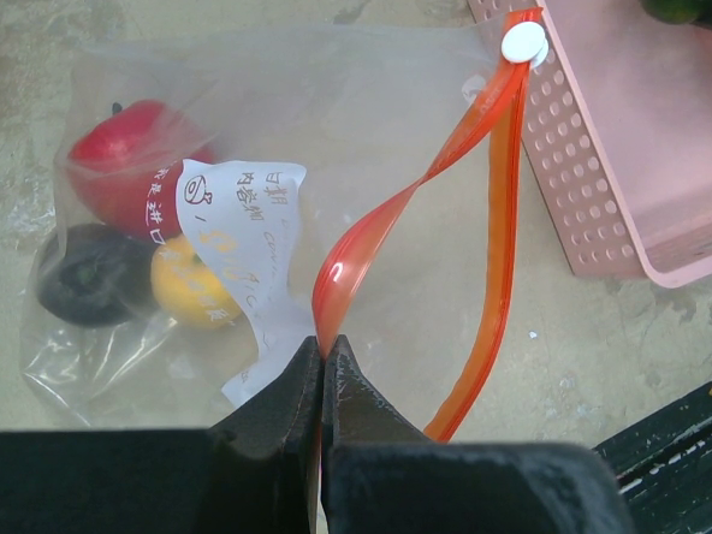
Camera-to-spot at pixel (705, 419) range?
roughly 372 millimeters
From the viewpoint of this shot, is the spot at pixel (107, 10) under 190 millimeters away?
no
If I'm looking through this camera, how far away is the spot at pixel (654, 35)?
roughly 392 millimeters
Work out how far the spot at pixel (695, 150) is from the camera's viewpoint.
roughly 390 millimeters
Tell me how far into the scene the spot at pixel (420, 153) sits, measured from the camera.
roughly 349 millimeters
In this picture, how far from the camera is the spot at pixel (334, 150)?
roughly 342 millimeters
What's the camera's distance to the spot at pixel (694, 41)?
roughly 399 millimeters
